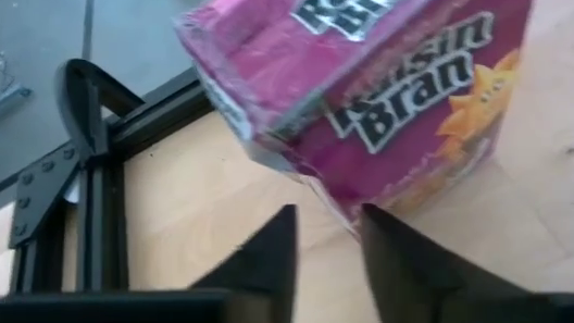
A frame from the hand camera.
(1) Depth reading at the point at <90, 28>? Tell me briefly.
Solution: Approximately 2237 mm.
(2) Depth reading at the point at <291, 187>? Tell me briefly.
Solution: Approximately 192 mm.
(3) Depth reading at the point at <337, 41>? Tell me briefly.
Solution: Approximately 65 mm.
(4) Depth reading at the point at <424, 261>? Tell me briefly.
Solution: Approximately 69 mm.
